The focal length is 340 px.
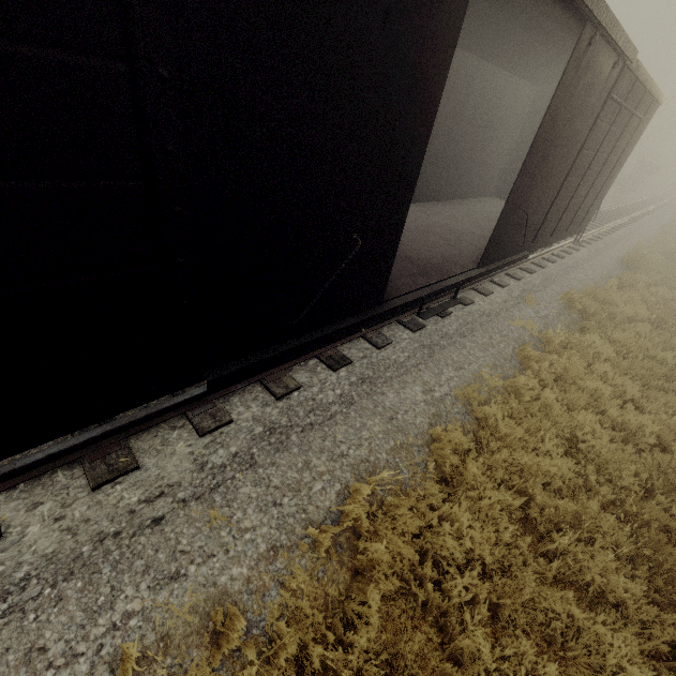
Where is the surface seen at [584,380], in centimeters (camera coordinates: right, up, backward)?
(468, -82, -648)

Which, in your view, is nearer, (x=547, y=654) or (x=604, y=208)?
(x=547, y=654)

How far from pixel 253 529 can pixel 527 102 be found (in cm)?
1399

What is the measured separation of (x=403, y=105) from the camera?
9.54ft

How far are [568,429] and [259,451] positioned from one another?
4889mm

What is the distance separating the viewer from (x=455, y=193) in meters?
10.9

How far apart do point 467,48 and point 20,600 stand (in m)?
11.3

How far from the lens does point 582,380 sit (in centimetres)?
691

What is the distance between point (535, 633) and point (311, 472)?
2748 mm

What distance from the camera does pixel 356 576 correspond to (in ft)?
11.5

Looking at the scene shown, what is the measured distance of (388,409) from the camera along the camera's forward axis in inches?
194

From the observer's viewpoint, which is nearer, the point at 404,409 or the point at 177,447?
the point at 177,447

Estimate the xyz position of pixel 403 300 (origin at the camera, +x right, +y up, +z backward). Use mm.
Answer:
(891, 505, -4683)

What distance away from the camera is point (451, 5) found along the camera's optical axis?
2706 mm

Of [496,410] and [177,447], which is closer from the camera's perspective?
[177,447]

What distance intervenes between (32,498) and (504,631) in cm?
469

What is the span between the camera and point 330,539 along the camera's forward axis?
3.29 metres

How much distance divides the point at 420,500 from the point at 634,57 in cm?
781

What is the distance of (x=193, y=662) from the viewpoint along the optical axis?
8.60 feet

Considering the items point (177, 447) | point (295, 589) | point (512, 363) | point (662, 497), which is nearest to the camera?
point (295, 589)

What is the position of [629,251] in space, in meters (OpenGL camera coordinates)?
(12.65, 3.75, -14.86)

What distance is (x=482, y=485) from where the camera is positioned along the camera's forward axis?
4056 mm

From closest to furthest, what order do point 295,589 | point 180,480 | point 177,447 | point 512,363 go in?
1. point 295,589
2. point 180,480
3. point 177,447
4. point 512,363
